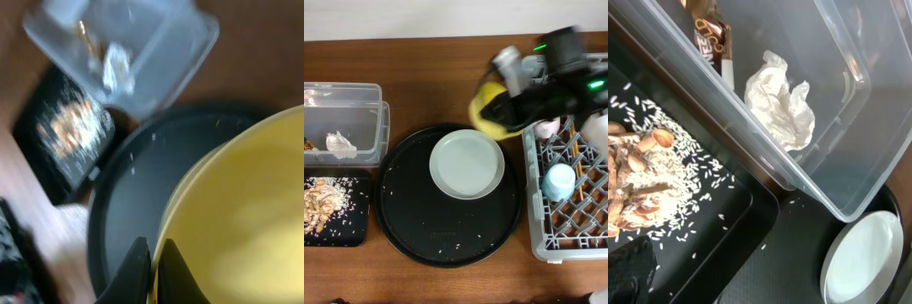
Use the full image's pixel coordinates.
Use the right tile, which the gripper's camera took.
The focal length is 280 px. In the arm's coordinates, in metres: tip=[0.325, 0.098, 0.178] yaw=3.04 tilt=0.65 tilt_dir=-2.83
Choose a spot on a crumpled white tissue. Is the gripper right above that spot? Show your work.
Crumpled white tissue: pixel (781, 97)
Spot straight below the gripper: (670, 153)
Error right in the image ~ 0.091 m
Error up in the image ~ 0.050 m
Image right, in the arm's axes = (cos(yaw), sin(yaw)) = (cos(3.04), sin(3.04)) = (-0.995, 0.101)
Image up, in the arm's axes = (-sin(yaw), cos(yaw)) = (-0.101, -0.995)
Move = error right * image right + error up * image up = 0.091 * (-0.995, 0.101) + 0.050 * (-0.101, -0.995) = (-0.096, -0.041) m
New position = tip + move = (0.325, 0.098) + (-0.096, -0.041) = (0.229, 0.057) m
Distance to move = sqrt((-0.096)**2 + (-0.041)**2) = 0.104 m
Lined up (within 0.02 m)? 0.104 >= 0.02, so no
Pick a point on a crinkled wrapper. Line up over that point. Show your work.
Crinkled wrapper: pixel (711, 38)
Spot straight below the gripper: (670, 153)
Error right in the image ~ 0.031 m
Error up in the image ~ 0.096 m
Image right, in the arm's axes = (cos(yaw), sin(yaw)) = (cos(3.04), sin(3.04)) = (-0.995, 0.101)
Image up, in the arm's axes = (-sin(yaw), cos(yaw)) = (-0.101, -0.995)
Move = error right * image right + error up * image up = 0.031 * (-0.995, 0.101) + 0.096 * (-0.101, -0.995) = (-0.041, -0.092) m
New position = tip + move = (0.325, 0.098) + (-0.041, -0.092) = (0.284, 0.006) m
Distance to move = sqrt((-0.041)**2 + (-0.092)**2) = 0.101 m
Already lined up (within 0.02 m)? 0.101 >= 0.02, so no
